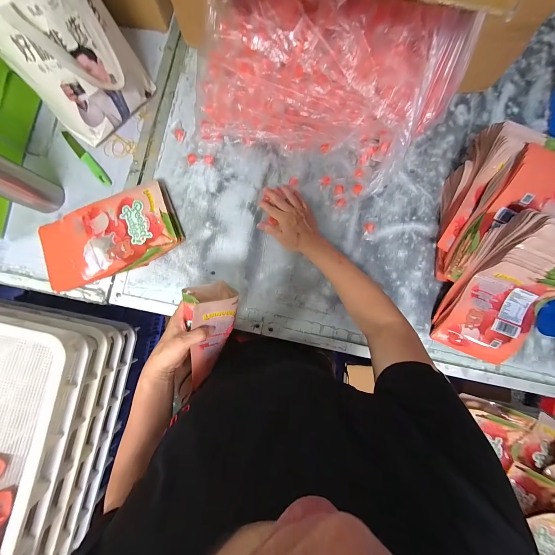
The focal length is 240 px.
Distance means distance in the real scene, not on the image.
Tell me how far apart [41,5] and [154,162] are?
266mm

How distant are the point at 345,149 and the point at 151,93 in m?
0.501

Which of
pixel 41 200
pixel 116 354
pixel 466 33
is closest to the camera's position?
pixel 466 33

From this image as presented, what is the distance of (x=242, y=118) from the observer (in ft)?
1.797

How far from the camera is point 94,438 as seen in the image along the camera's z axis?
2.045 feet

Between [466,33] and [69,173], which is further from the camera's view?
[69,173]

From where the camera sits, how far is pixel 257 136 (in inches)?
20.90

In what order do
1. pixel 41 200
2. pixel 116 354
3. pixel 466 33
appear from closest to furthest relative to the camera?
pixel 466 33 → pixel 41 200 → pixel 116 354

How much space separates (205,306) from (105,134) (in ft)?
1.708

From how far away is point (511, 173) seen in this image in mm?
441

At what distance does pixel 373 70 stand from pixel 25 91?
77.3cm

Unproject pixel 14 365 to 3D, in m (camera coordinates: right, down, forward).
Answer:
(-0.558, 0.186, 0.500)

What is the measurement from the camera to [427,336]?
1.739 feet

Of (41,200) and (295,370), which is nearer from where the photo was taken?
(295,370)

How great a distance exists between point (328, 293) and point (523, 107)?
0.663m

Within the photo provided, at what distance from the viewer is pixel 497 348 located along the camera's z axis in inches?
19.64

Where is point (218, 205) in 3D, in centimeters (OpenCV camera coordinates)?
(-14.2, -17.3, 56.6)

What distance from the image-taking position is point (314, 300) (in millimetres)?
535

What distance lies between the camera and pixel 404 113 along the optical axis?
17.05 inches

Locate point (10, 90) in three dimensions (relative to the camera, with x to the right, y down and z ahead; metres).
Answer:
(-0.597, -0.419, 0.527)

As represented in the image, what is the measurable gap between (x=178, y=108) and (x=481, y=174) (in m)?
0.706

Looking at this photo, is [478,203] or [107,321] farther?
[107,321]

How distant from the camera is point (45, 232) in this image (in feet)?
1.784
